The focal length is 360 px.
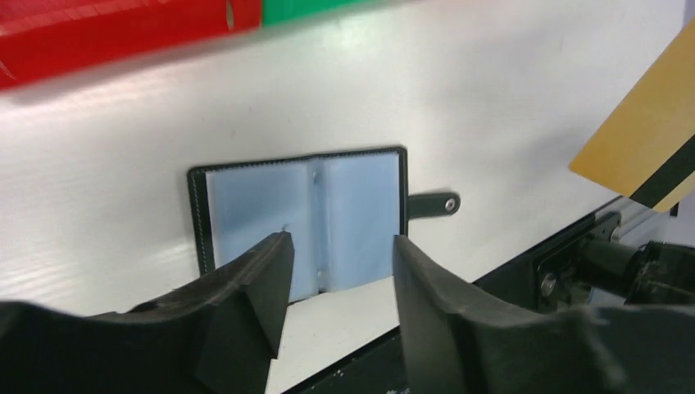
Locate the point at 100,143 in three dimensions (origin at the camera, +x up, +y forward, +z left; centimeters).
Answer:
(2.9, 17.7, 12.7)

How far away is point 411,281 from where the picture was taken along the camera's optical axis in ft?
0.316

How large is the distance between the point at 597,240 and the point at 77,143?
526 mm

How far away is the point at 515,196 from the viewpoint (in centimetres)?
36.9

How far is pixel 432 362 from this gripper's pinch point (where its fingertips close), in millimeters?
83

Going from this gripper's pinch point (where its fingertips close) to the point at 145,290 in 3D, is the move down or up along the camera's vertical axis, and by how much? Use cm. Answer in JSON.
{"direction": "down", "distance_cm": 3.5}

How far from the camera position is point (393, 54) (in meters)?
0.257

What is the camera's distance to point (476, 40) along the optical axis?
11.65 inches

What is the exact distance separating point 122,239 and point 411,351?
6.75 inches

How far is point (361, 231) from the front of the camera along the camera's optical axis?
0.261 meters

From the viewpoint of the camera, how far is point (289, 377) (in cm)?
26.8

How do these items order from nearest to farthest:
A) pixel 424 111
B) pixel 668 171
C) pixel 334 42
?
pixel 668 171 < pixel 334 42 < pixel 424 111

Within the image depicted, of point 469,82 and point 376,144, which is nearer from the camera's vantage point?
point 376,144

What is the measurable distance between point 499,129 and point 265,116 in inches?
8.86

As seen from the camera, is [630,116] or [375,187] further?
[375,187]

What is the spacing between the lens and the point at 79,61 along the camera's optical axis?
0.466ft

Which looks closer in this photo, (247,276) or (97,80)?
(247,276)

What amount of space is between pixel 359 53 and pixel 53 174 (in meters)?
0.188

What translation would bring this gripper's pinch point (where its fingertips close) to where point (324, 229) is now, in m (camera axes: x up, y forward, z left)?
(-0.003, 0.098, 0.014)

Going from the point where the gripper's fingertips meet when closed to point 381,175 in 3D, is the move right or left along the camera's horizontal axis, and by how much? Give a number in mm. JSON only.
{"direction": "right", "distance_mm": 26}

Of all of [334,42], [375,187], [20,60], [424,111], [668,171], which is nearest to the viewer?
[20,60]

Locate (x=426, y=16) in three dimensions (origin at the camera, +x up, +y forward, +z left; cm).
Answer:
(13.8, 26.5, -5.6)

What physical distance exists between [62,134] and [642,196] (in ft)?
0.928

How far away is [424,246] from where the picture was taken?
12.40 inches

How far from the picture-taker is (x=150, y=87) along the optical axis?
18.3cm

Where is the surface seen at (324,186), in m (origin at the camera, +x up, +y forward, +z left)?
(0.010, 0.242, 0.019)

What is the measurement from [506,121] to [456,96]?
0.073 metres
